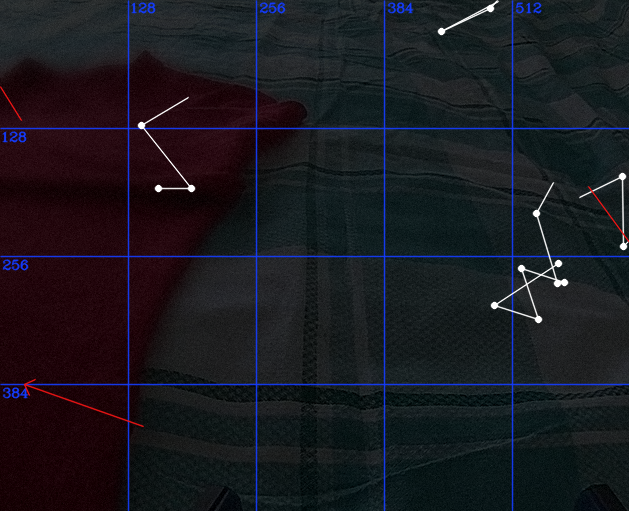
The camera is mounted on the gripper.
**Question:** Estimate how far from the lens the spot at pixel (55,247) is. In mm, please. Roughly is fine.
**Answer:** 200

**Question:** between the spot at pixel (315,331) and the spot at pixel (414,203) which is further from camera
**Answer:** spot at pixel (414,203)

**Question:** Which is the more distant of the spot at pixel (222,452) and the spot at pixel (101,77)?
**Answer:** spot at pixel (101,77)

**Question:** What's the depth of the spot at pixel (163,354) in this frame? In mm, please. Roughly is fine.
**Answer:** 165

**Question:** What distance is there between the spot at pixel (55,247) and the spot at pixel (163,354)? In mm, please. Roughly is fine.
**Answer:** 86

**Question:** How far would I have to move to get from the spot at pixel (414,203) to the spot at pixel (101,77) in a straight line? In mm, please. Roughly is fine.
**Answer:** 321

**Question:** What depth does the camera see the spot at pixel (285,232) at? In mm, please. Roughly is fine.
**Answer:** 236

